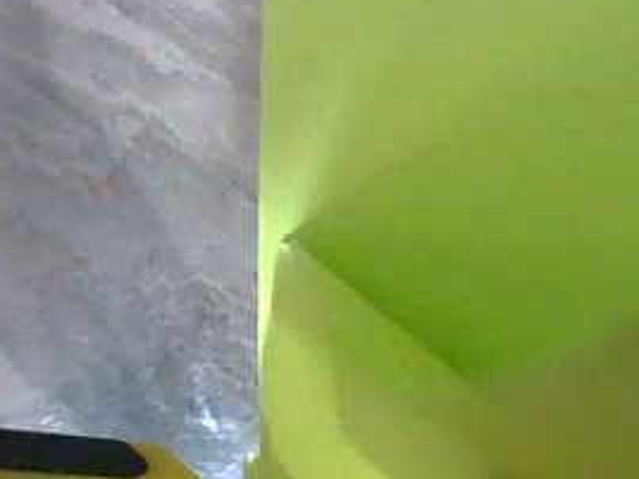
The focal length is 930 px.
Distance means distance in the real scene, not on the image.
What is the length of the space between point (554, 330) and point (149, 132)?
0.07 m

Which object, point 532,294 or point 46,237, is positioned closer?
point 532,294

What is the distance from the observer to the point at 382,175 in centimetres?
8.7

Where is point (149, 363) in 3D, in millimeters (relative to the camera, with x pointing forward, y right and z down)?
(151, -26, 19)

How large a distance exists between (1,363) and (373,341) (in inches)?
5.48

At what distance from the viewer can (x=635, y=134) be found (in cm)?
6.4

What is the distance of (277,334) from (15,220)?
3.19 inches

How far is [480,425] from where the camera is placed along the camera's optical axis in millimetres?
89

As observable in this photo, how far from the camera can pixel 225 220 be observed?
0.381 feet

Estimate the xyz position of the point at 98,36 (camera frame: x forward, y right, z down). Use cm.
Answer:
(12.5, -2.8, -2.6)

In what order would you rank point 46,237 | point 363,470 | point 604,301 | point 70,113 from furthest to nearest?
1. point 46,237
2. point 70,113
3. point 363,470
4. point 604,301

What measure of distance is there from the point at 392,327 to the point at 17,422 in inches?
5.95

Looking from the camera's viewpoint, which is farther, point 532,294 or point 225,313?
point 225,313

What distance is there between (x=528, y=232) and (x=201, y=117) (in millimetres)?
50

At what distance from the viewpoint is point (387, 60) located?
0.266 feet

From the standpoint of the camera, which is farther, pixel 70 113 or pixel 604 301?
pixel 70 113

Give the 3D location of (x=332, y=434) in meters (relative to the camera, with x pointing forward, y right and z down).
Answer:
(0.110, 0.002, 0.023)

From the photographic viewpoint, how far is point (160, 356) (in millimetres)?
147

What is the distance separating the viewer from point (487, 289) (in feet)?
0.27

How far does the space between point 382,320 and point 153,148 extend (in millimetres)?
45

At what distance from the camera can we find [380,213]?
0.09m

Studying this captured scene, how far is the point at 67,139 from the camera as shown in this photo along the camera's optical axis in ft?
0.48

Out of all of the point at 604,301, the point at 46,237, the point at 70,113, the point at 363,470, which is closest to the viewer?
the point at 604,301
